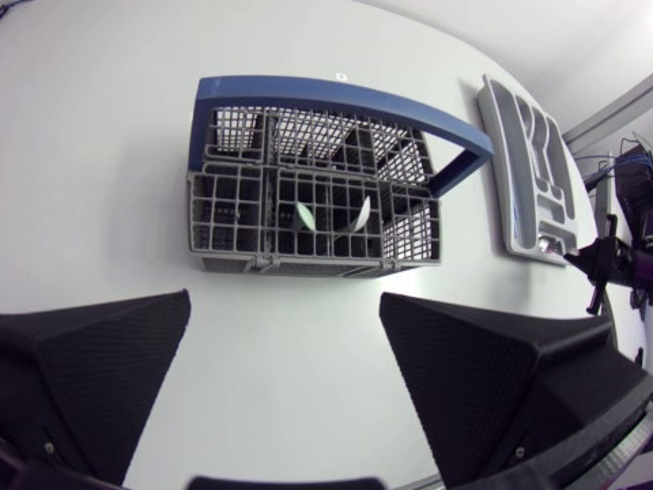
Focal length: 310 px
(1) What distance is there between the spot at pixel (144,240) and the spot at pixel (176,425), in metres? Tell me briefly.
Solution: Looks like 0.211 meters.
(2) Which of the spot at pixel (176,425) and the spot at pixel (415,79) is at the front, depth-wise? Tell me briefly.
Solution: The spot at pixel (176,425) is closer to the camera.
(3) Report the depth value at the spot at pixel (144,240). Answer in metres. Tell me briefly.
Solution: It's 0.297 meters away.
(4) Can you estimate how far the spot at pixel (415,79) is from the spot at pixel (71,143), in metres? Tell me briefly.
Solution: My estimate is 0.570 meters.
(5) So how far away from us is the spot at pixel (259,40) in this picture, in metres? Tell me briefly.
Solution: Approximately 0.407 meters.
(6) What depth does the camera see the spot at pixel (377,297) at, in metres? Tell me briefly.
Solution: About 0.374 meters.
